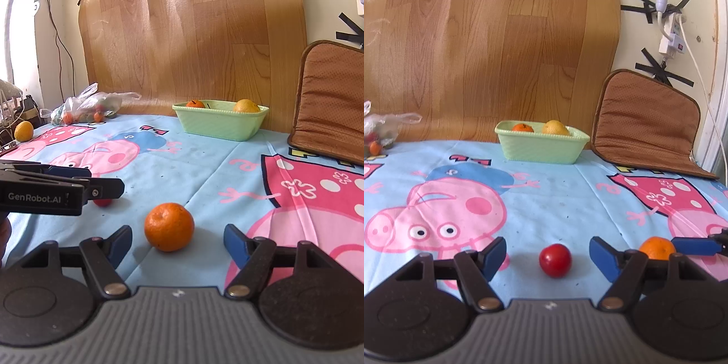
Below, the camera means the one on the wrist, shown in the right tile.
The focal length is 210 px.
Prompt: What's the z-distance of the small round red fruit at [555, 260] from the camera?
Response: The small round red fruit at [555, 260] sits about 0.144 m away.

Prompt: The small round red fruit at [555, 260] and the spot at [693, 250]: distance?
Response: 0.145 m or so.

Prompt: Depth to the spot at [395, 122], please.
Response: 0.375 m or so.

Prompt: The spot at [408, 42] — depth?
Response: I'd estimate 0.348 m.

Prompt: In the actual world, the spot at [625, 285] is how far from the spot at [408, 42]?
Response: They're about 0.613 m apart.

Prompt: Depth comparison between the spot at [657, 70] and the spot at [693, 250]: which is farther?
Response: The farther one is the spot at [657, 70].

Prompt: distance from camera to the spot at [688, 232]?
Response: Roughly 0.214 m.

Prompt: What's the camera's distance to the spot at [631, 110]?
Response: That's 0.498 m.

